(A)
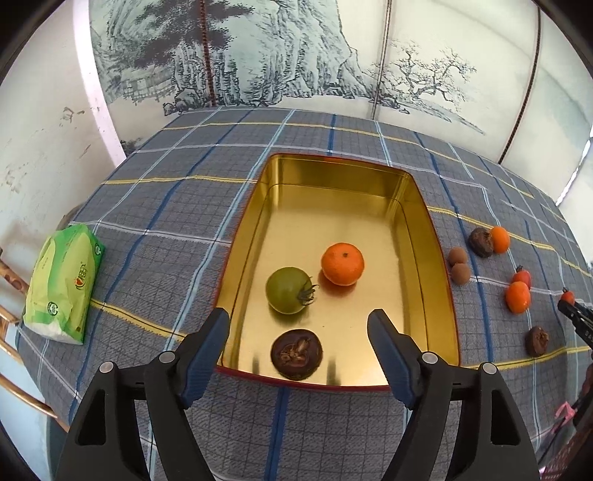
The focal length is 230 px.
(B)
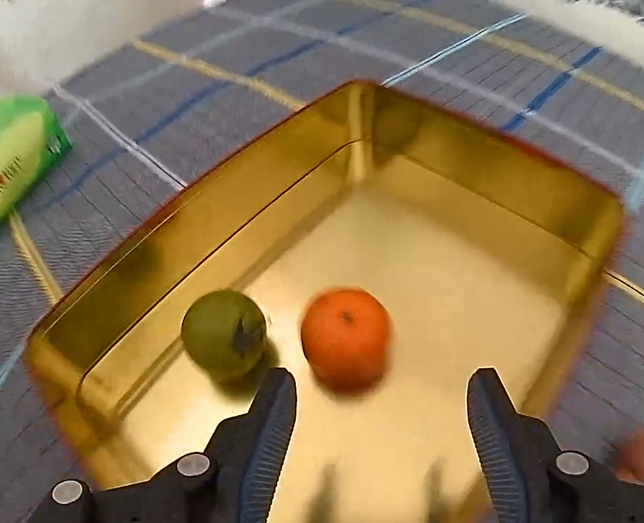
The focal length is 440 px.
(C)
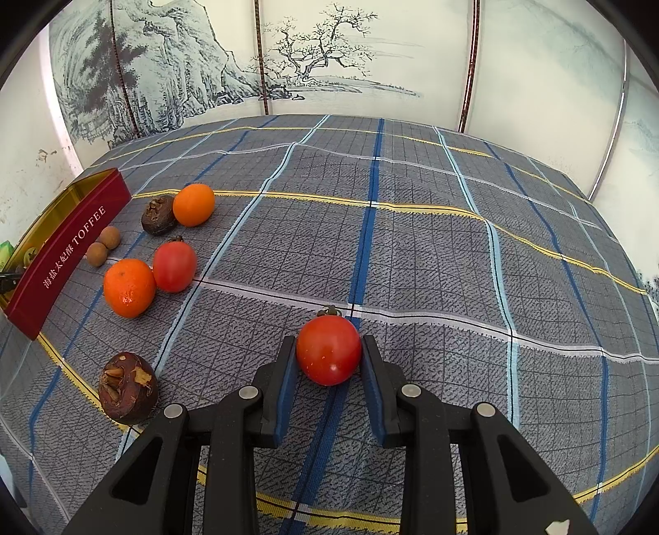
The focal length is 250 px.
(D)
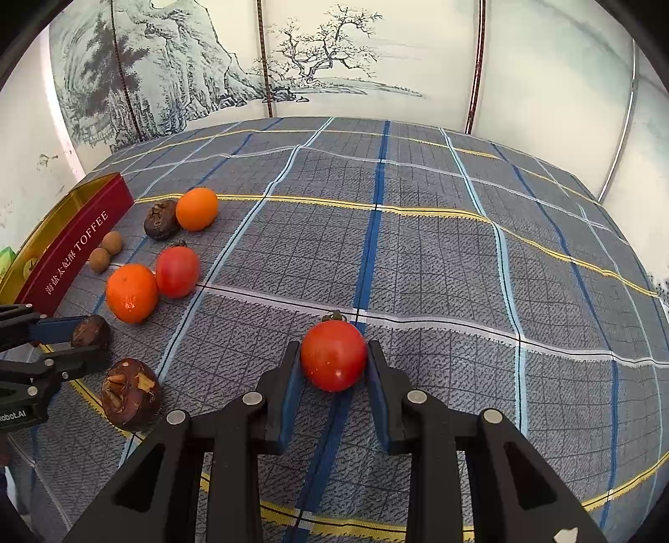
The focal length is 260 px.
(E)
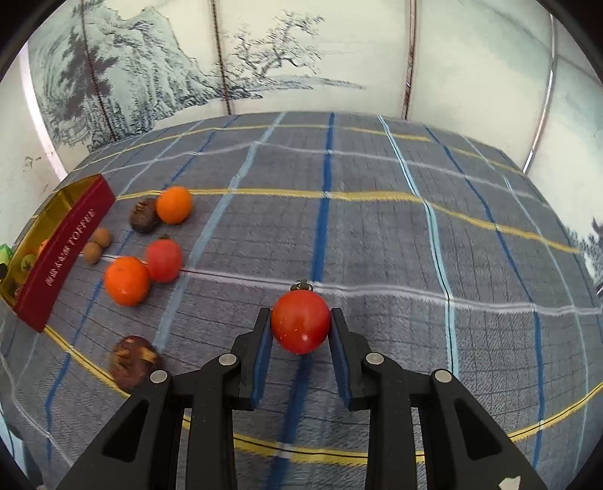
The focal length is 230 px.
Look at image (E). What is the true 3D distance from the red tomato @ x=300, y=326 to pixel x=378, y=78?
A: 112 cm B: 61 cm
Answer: B
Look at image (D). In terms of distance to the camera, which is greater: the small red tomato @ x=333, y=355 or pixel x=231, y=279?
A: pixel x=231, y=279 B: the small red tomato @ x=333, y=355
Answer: A
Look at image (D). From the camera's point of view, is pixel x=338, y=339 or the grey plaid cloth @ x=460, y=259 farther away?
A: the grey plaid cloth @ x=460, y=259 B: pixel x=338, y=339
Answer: A
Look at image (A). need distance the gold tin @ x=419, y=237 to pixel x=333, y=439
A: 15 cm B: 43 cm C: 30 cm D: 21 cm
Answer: D
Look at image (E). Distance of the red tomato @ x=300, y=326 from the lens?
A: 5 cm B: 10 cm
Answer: B
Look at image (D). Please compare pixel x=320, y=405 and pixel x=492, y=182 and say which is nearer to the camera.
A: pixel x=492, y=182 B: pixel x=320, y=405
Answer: B
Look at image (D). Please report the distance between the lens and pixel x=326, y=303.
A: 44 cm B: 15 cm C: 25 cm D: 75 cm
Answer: B
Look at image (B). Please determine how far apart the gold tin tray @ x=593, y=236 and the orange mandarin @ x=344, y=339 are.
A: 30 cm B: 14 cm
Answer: B
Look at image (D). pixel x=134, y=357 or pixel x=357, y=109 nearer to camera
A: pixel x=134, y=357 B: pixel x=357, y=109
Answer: A
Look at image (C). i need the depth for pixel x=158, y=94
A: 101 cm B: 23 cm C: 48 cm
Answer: C
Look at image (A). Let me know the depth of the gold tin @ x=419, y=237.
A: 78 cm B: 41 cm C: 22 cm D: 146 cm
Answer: C
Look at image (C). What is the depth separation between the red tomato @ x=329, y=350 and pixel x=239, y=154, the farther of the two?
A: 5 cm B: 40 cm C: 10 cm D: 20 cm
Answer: D
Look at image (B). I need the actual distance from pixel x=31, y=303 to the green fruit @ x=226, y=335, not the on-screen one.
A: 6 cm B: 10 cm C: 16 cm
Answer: C
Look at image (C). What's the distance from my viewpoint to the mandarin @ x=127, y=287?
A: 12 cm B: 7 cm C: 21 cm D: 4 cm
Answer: A
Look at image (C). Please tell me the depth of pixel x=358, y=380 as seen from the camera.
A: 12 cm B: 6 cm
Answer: A
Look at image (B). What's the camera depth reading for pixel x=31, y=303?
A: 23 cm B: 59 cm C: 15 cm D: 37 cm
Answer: A
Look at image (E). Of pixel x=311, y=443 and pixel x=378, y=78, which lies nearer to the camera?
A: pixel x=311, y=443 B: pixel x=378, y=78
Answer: A
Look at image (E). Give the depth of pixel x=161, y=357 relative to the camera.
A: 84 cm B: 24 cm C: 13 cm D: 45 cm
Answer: C
